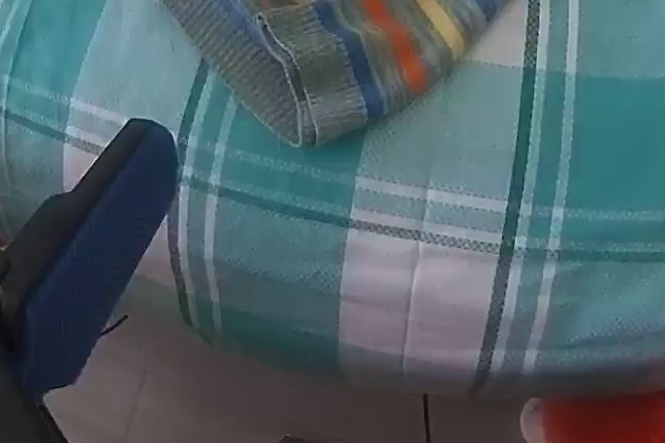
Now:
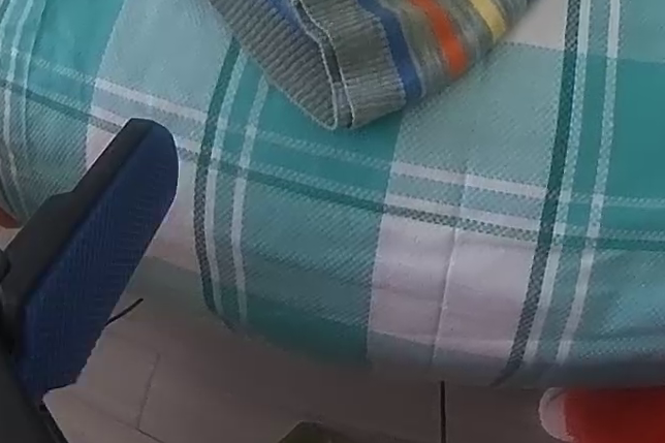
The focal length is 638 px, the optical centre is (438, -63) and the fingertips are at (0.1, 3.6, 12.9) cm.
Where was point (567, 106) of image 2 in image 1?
[526, 122]
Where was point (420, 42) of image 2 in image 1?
[382, 62]
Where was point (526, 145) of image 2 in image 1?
[487, 161]
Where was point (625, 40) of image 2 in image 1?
[584, 57]
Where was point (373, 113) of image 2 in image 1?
[336, 130]
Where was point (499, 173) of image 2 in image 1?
[461, 188]
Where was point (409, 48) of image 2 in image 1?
[371, 67]
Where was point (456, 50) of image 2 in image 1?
[417, 69]
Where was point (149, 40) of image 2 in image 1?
[122, 61]
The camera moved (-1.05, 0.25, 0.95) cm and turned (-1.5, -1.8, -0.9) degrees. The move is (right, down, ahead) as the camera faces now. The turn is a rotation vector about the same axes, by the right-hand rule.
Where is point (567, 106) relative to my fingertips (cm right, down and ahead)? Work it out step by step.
Same point in image 1: (526, 122)
Lens distortion: too large to triangulate
Depth ~ 30.5 cm
Right of the camera ~ 6.4 cm
Down from the camera ~ 8.4 cm
Offset = (right, down, depth) - fingertips = (6.4, 8.4, 30.5) - (0.1, 3.6, 12.9) = (6.3, 4.8, 17.6) cm
Would closing now pinch that exact spot? no
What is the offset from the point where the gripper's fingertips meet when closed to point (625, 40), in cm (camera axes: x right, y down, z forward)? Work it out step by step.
Same point in image 1: (584, 57)
Lens distortion: too large to triangulate
Depth ~ 32.3 cm
Right of the camera ~ 9.9 cm
Down from the camera ~ 5.4 cm
Offset = (right, down, depth) - fingertips = (9.9, 5.4, 32.3) - (0.1, 3.6, 12.9) = (9.8, 1.8, 19.4) cm
Would closing now pinch that exact spot? no
